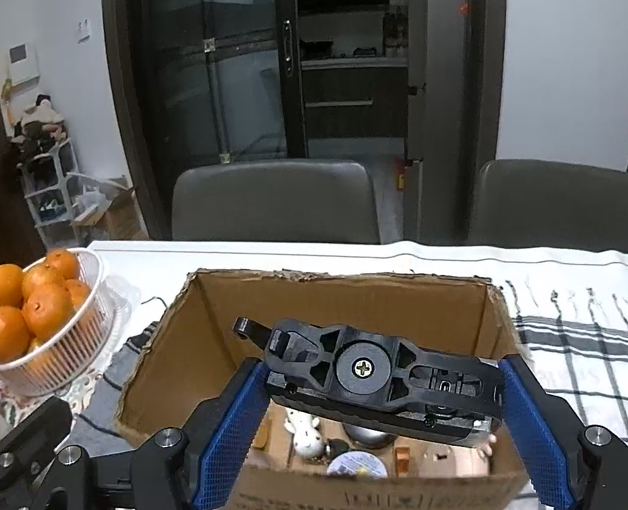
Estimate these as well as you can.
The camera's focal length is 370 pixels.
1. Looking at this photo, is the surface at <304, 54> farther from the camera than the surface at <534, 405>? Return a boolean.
True
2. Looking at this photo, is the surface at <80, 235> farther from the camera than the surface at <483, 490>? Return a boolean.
True
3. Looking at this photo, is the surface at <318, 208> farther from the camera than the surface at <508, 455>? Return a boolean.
True
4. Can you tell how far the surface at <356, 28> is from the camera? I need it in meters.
2.977 m.
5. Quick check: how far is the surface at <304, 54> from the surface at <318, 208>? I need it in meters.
2.990 m.
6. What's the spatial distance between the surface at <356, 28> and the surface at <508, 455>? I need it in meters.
3.569 m.
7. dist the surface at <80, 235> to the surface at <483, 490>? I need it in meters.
1.872 m.
